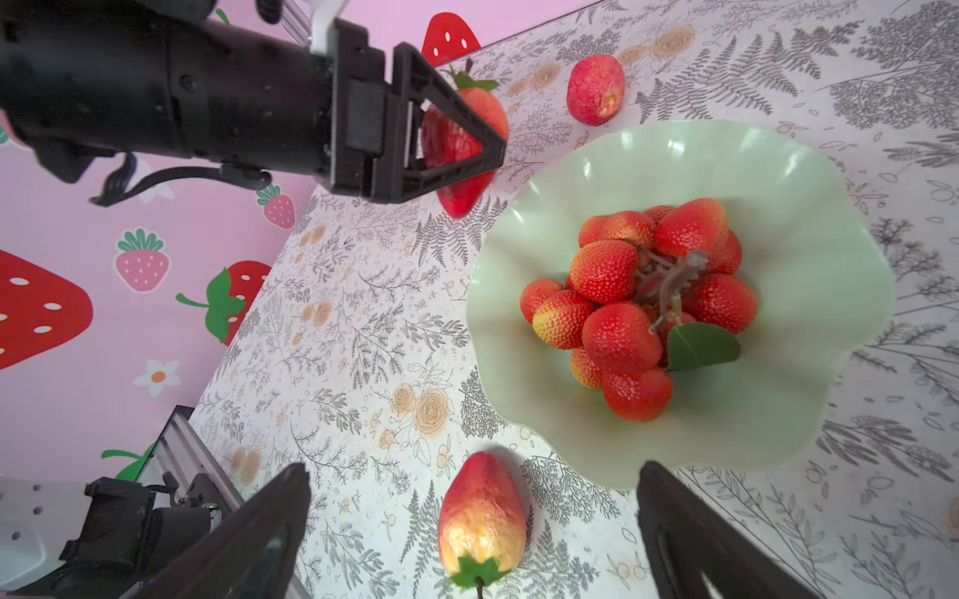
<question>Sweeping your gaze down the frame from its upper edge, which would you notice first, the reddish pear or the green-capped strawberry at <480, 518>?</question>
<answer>The reddish pear</answer>
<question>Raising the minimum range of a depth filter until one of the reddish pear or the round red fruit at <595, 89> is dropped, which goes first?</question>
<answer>The reddish pear</answer>
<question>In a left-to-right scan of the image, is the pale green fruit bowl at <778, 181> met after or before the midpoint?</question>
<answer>After</answer>
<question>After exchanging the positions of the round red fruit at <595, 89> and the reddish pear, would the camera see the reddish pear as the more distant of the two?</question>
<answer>Yes</answer>
